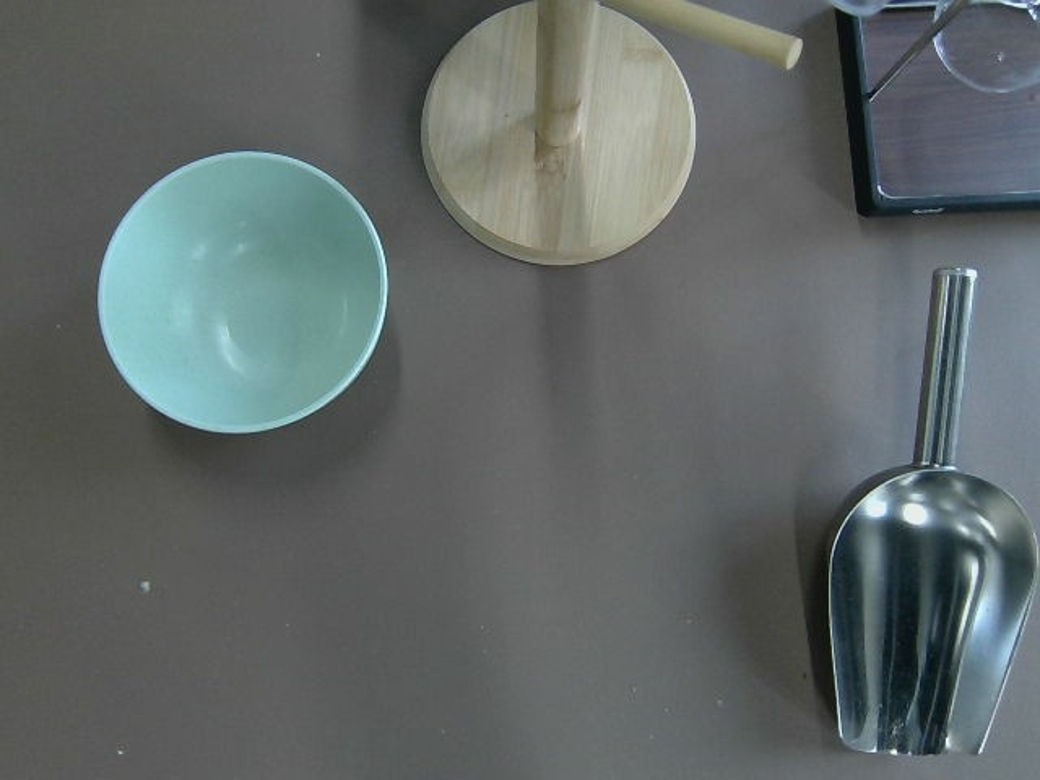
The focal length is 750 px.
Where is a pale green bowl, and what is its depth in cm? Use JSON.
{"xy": [246, 291], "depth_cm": 39.4}
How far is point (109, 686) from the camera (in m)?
0.38
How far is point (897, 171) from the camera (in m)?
0.41
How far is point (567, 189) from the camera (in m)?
0.40
